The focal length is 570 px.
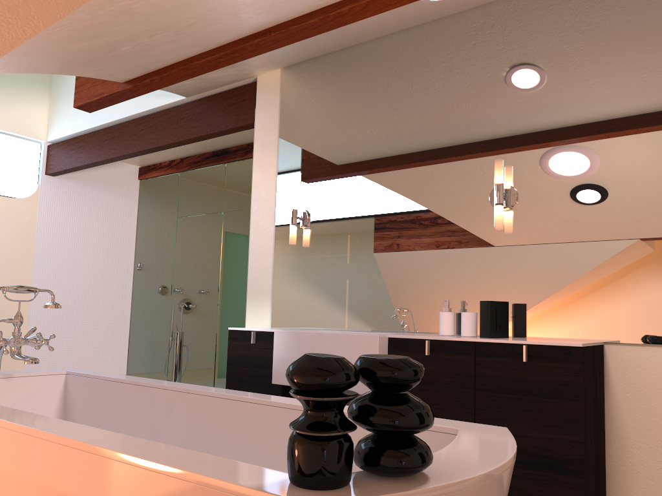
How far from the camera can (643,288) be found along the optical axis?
2321mm

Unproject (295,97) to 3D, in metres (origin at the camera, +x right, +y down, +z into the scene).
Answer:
(-0.23, -1.09, 3.61)

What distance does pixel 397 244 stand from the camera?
3025 millimetres

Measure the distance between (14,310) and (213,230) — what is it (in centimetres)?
191

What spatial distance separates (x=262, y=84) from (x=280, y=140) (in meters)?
0.48

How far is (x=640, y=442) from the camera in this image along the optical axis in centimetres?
230

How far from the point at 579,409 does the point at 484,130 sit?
1.41 m

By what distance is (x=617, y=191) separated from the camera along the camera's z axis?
2.42 metres

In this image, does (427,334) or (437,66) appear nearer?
(427,334)

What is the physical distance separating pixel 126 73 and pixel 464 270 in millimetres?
1845

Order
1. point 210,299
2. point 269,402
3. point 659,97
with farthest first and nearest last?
point 210,299, point 659,97, point 269,402

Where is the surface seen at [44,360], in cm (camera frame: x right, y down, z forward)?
(-269, 85, 538)

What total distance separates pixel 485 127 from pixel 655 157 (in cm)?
78

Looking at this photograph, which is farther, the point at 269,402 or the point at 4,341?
the point at 4,341

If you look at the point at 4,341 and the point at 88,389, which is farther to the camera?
the point at 88,389

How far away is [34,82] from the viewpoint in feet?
17.8

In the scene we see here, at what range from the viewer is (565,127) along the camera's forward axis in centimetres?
258

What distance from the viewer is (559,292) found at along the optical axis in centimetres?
251

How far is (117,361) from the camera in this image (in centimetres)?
599

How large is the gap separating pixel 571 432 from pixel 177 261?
4.43 metres

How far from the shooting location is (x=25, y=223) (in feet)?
17.3

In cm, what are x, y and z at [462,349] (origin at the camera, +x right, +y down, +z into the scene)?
(55, 33, 238)

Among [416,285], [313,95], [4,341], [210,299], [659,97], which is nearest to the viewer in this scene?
[4,341]
